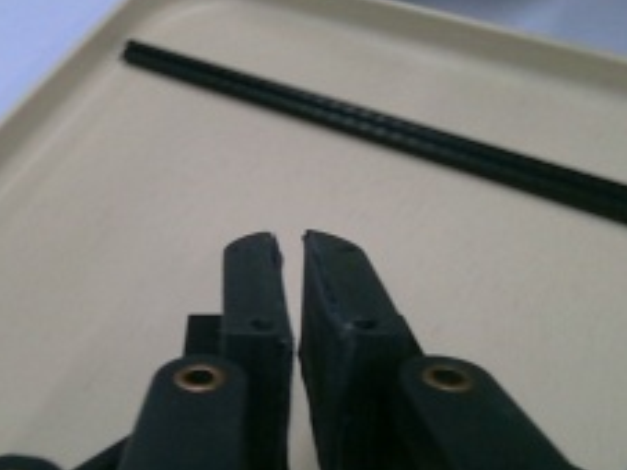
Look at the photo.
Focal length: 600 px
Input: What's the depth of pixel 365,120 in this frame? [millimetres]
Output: 185 mm.
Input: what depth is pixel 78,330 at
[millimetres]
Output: 142 mm.
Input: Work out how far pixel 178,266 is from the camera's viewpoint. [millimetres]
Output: 155 mm.
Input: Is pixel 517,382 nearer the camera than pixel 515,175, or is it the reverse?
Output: Pixel 517,382.
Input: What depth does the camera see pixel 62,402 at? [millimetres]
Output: 132 mm.
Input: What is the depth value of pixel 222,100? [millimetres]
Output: 191 mm.
